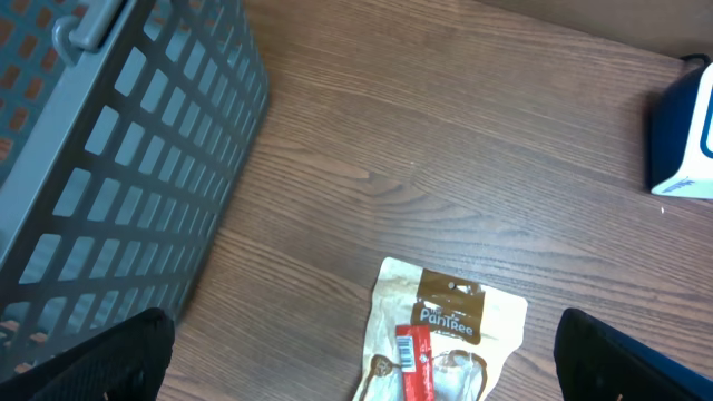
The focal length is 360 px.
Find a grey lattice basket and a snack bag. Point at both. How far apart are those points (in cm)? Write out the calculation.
Grey lattice basket: pixel (119, 184), depth ≈ 21.6 cm
Snack bag: pixel (447, 322), depth ≈ 36.0 cm
Gap across the image ≈ 26.7 cm
Depth gap = 36.0 − 21.6 = 14.4 cm
Total distance = √(gap across the image² + depth gap²) = √(26.7² + 14.4²) = 30.3 cm
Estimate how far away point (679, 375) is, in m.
0.06
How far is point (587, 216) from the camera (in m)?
0.39
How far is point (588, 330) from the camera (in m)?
0.08
